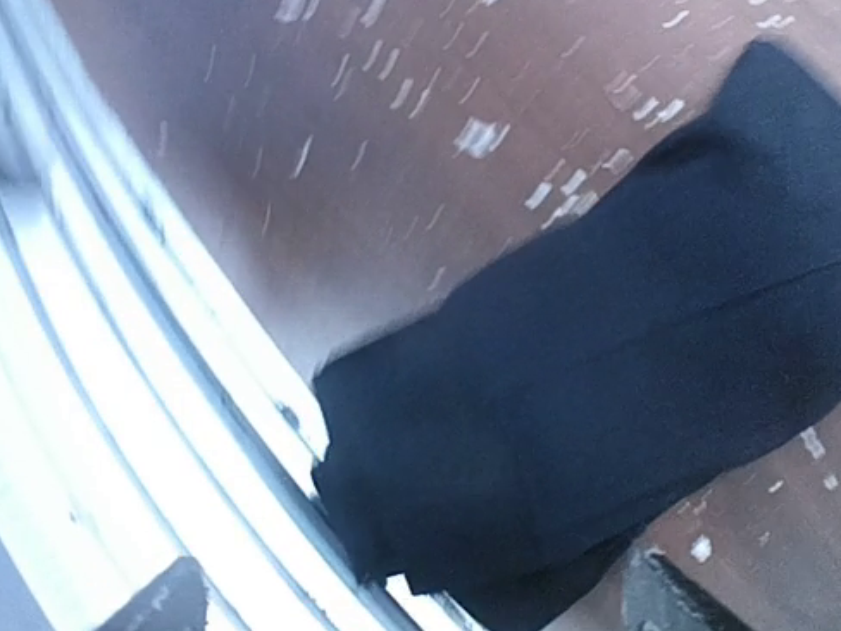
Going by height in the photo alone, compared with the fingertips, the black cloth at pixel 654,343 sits higher.
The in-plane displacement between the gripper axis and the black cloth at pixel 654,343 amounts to 3 inches right and 0 inches up.
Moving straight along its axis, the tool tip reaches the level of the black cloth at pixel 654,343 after 3 inches.
